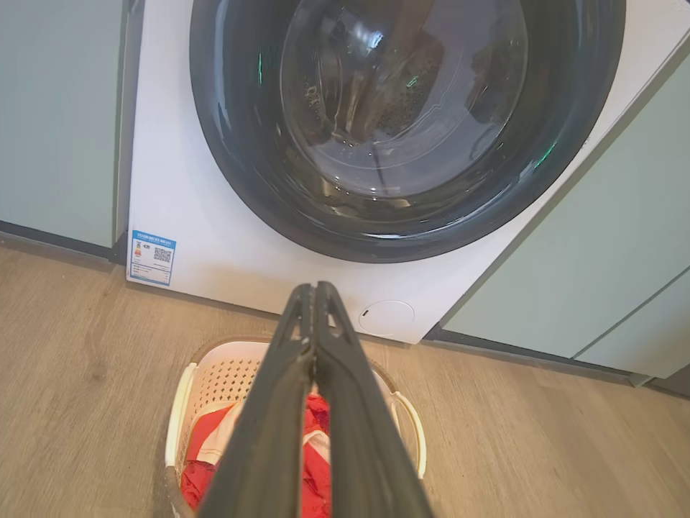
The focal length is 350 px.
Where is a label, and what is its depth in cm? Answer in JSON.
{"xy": [151, 247], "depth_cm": 57.0}
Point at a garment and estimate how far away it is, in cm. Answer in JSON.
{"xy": [215, 423], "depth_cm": 48.3}
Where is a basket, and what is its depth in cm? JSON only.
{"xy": [215, 382], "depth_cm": 50.3}
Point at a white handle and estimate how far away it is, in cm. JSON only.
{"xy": [400, 398], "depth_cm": 48.9}
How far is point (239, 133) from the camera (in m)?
0.429
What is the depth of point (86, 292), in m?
0.604
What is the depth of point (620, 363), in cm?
93.1
